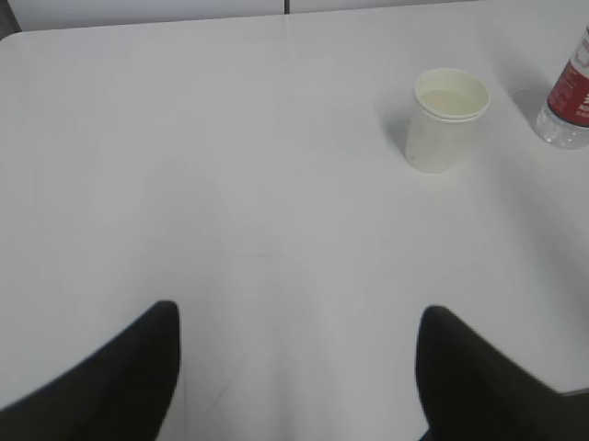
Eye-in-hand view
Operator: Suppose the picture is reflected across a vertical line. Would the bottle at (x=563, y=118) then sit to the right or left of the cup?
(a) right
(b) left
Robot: b
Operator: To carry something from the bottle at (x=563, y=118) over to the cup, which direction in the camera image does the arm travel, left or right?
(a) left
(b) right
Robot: a
